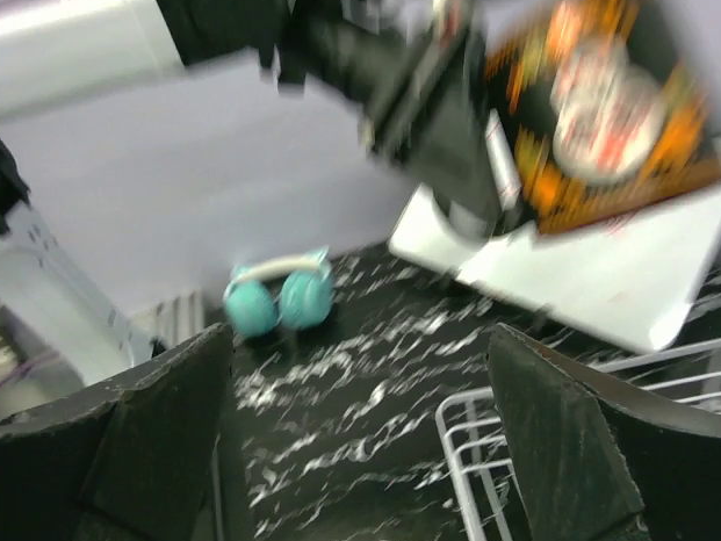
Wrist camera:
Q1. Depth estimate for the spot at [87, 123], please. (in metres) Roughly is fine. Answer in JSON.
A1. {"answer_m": 0.61}

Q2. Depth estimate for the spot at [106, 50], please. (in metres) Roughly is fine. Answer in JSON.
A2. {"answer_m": 0.29}

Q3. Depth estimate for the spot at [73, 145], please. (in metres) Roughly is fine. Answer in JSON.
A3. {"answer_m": 0.62}

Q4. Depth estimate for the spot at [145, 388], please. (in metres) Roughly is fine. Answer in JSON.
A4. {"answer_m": 0.09}

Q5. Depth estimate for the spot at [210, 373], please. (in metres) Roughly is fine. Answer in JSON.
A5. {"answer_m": 0.13}

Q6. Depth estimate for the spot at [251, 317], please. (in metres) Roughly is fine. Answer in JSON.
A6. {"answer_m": 0.66}

